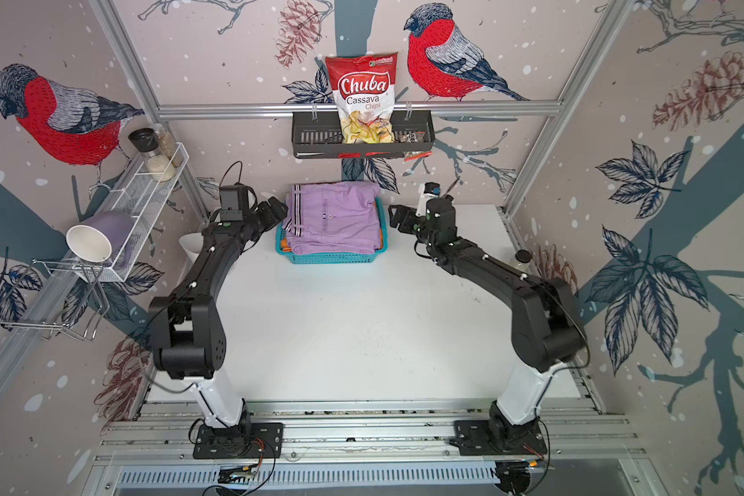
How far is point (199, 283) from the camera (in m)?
0.525
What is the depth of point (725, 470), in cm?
57.8
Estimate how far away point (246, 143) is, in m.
1.073
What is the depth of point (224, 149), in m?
1.084
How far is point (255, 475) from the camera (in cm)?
70.8
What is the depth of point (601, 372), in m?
0.840
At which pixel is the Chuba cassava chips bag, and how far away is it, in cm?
(362, 84), 81.5 cm
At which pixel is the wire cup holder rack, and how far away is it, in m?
(53, 298), 0.592 m
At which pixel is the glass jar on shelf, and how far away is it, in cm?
(166, 140), 86.5 cm
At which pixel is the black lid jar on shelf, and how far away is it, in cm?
(147, 139), 79.2 cm
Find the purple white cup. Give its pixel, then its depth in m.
(100, 238), 0.617 m
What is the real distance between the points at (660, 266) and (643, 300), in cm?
9.2
